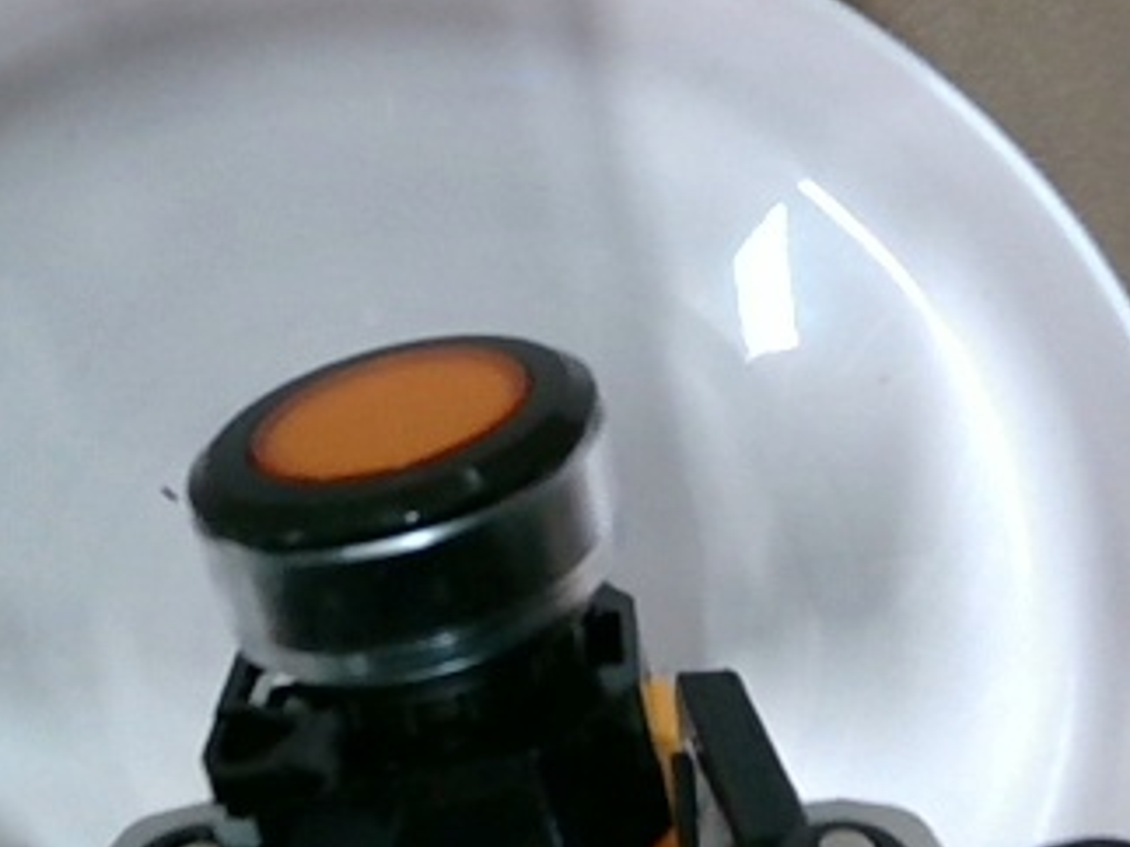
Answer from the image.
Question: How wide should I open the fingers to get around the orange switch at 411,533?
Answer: 3.4cm

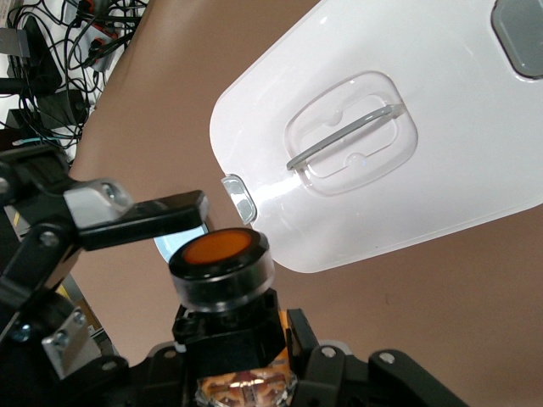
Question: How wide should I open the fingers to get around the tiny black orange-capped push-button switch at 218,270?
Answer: 3.6cm

